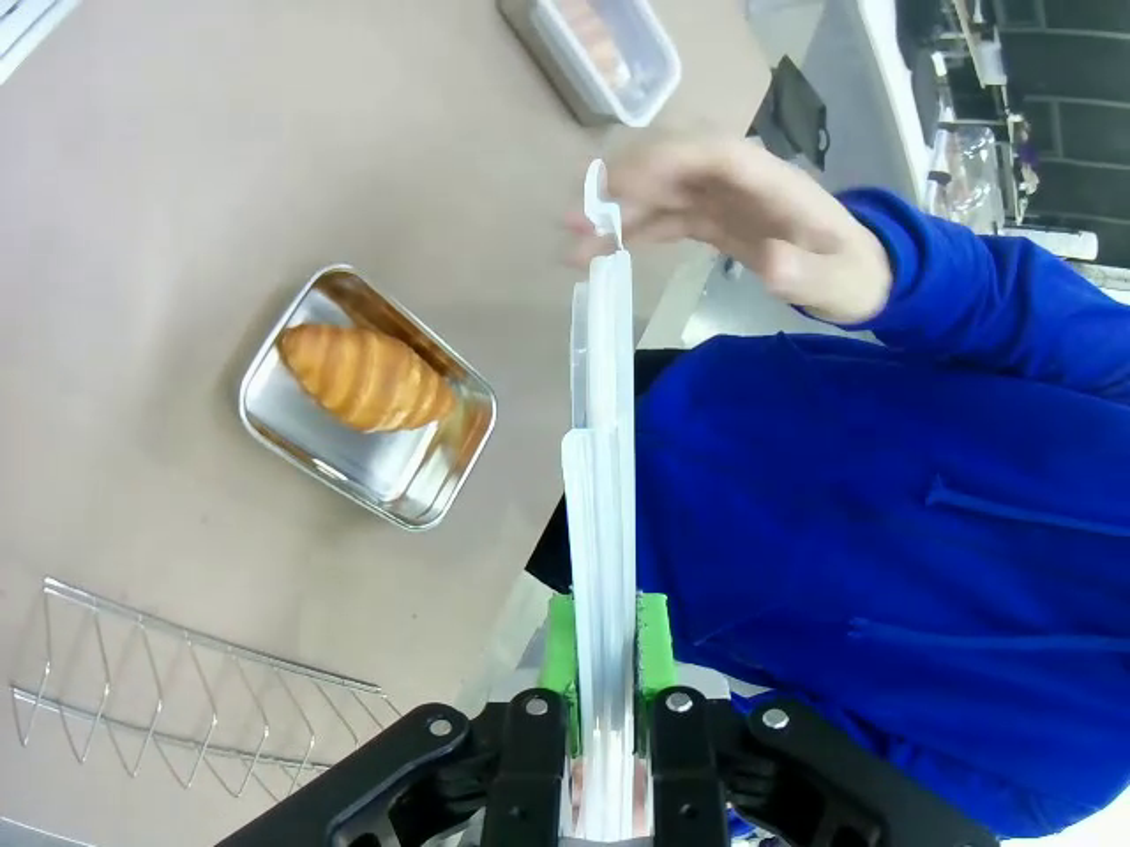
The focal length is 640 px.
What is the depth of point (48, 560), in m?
0.309
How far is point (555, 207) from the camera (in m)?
0.577
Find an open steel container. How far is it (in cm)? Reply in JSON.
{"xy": [375, 463], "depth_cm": 48.6}
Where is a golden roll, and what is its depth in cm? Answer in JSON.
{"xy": [362, 374], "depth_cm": 42.2}
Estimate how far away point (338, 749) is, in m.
0.487
